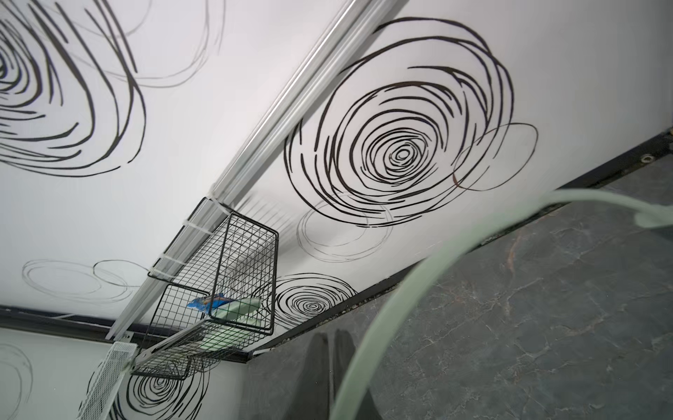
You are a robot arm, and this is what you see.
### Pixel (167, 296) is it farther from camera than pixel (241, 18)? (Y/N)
Y

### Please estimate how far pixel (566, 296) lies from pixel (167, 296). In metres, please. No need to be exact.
0.83 m

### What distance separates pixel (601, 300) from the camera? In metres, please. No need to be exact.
0.31 m

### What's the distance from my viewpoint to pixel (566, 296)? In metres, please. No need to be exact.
0.33 m

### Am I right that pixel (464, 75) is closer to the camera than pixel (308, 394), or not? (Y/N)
N

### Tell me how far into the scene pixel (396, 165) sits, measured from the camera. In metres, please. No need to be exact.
0.37 m

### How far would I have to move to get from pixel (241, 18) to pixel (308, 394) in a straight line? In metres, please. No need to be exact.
0.29 m

